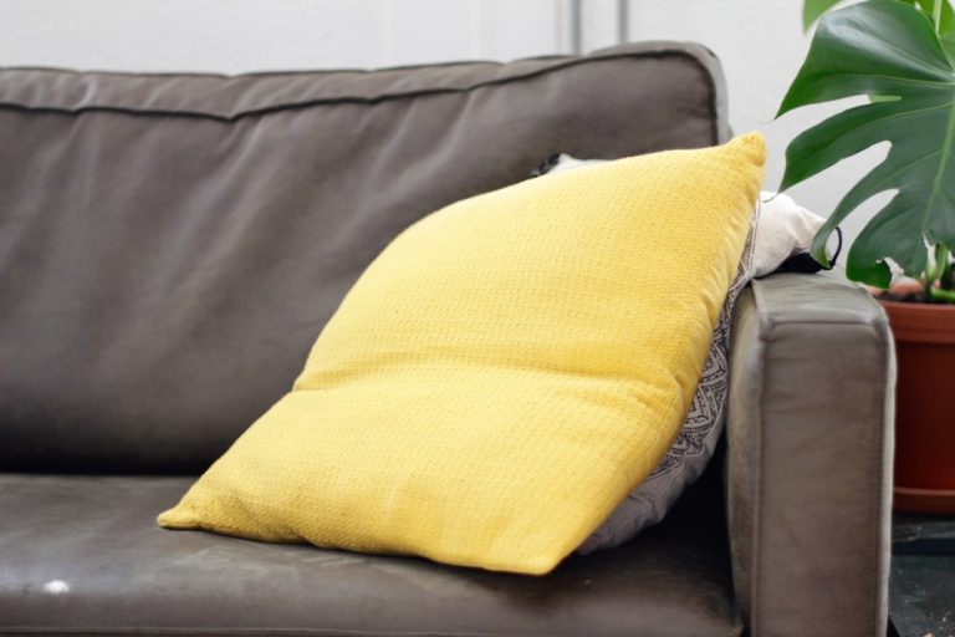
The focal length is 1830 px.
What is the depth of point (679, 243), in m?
1.608
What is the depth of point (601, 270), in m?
1.605
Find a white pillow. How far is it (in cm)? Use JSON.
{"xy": [709, 397], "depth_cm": 166.7}
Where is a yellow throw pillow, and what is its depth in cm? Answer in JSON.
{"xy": [498, 367], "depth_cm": 159.3}
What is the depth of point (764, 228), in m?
1.720
